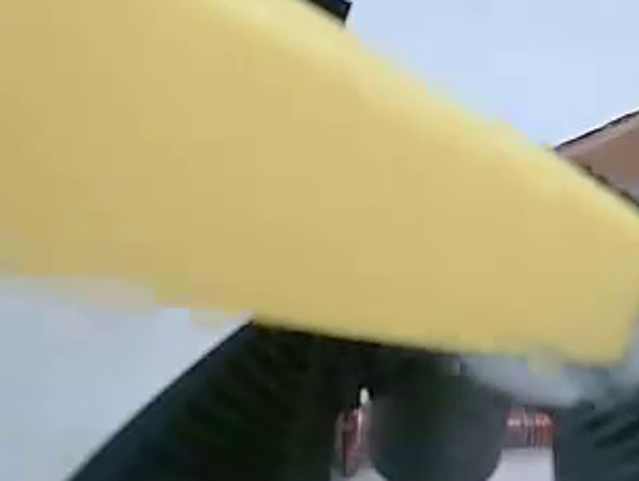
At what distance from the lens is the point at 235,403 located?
0.104 m

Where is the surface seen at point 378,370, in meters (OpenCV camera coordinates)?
(0.008, 0.016, 0.124)

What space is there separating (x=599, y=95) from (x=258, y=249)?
0.354 meters

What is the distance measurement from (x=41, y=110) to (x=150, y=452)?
0.046 m

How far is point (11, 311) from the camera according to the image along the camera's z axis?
0.295m

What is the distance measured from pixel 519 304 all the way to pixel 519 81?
0.346 metres

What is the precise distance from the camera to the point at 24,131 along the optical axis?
61 millimetres

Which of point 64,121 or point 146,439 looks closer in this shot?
point 64,121

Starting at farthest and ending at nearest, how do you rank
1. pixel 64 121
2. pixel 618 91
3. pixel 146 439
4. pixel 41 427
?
pixel 618 91
pixel 41 427
pixel 146 439
pixel 64 121

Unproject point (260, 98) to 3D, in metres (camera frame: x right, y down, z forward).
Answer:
(-0.004, -0.010, 0.065)

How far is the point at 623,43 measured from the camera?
44.4cm

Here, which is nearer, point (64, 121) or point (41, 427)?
point (64, 121)

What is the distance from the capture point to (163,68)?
0.062m

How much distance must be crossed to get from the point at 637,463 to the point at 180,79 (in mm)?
57

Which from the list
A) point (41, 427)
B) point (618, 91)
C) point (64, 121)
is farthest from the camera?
point (618, 91)

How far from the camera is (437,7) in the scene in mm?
502

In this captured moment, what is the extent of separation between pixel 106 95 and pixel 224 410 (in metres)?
0.050

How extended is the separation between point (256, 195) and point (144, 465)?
0.128ft

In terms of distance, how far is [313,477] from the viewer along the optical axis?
0.332ft

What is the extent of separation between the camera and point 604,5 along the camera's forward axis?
49.5 cm

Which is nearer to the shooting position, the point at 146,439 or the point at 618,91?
the point at 146,439

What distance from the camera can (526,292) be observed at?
0.273ft

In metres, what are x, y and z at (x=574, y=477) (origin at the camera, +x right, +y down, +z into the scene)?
(0.024, 0.022, 0.090)
